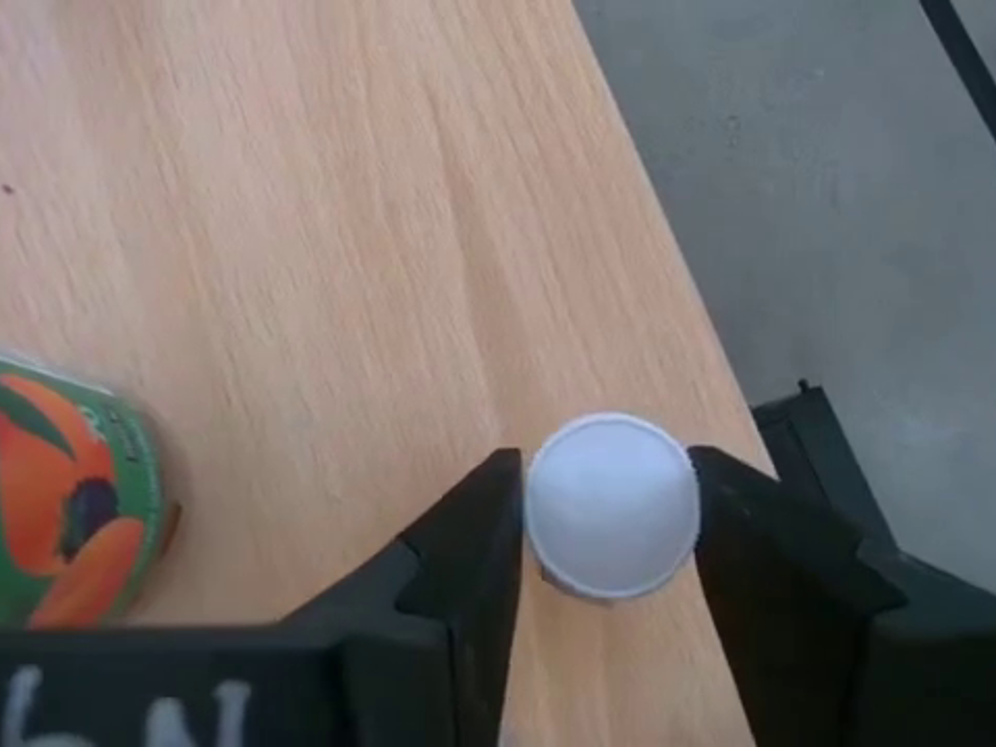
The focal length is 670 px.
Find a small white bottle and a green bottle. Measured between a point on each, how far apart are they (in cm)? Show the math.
Small white bottle: at (609, 505), depth ≈ 9.8 cm
Green bottle: at (3, 499), depth ≈ 9.3 cm
Difference across the image ≈ 8.5 cm
Depth difference = 9.8 − 9.3 = 0.5 cm
Total distance = √(difference across the image² + depth difference²) = √(8.5² + 0.5²) = 8.5 cm
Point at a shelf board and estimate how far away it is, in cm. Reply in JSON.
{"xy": [293, 247], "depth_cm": 16.5}
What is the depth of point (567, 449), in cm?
10.0
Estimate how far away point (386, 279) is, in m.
0.167
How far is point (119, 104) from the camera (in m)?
0.166
